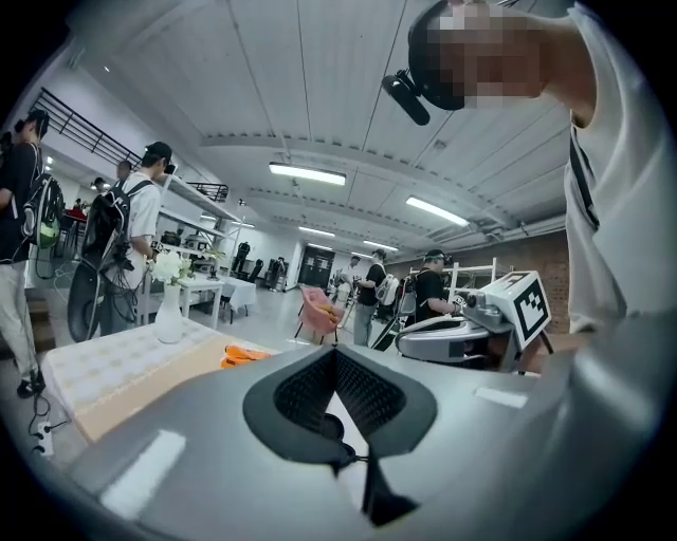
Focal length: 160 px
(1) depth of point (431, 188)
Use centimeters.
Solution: About 229.1 cm.
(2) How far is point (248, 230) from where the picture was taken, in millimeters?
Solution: About 4833 mm.
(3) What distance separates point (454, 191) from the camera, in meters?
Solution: About 2.018 m.
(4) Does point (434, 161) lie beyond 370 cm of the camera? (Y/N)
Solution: N.
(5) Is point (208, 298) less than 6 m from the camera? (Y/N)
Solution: Y.
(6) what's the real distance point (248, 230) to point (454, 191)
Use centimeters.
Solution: About 548.9 cm.
